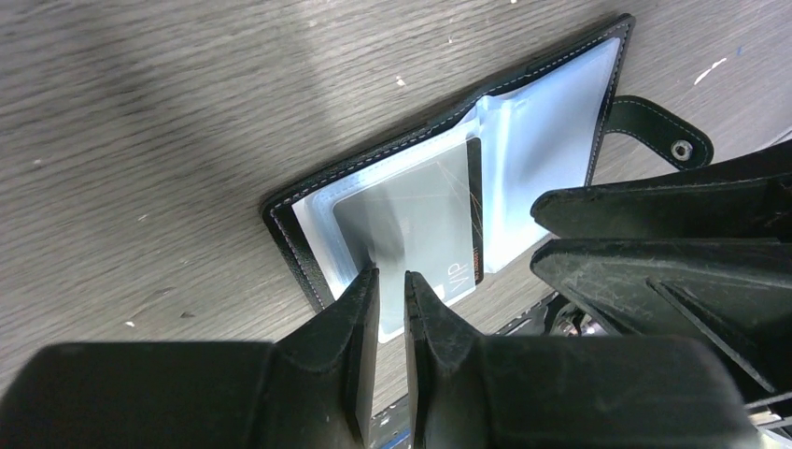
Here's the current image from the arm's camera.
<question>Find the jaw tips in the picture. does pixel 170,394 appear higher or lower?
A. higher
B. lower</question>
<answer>B</answer>
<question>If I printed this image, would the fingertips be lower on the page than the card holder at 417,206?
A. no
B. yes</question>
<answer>B</answer>
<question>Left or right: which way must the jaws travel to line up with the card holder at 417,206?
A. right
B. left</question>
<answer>A</answer>
